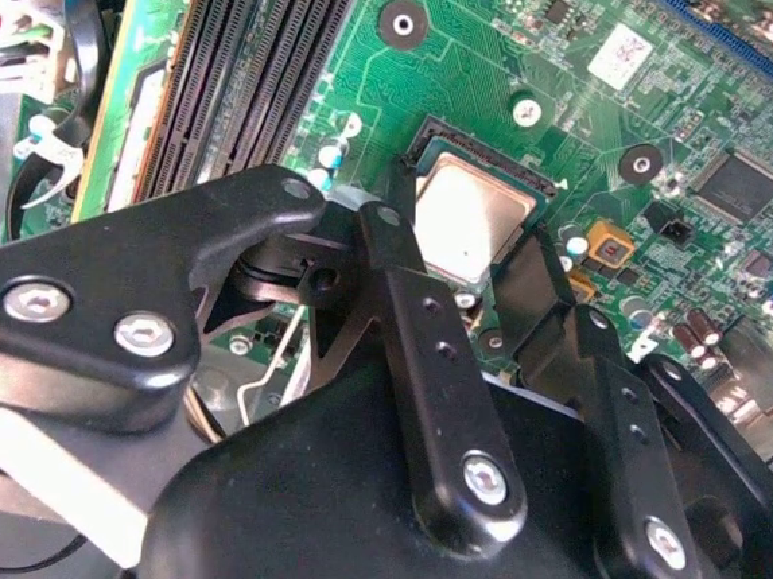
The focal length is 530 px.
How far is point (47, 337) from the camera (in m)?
0.06
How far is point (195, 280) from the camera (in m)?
0.08
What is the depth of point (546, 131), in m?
0.14
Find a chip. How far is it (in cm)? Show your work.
Location: (737, 185)
Edge pixels: (719, 212), (755, 161)
Span in the image = √((755 - 719)² + (212 - 161)²) = 62 px
Real span ≈ 1.7 cm
Depth = focal length × real span / span in the image = 530 × 1.7 / 62 = 14.5 cm
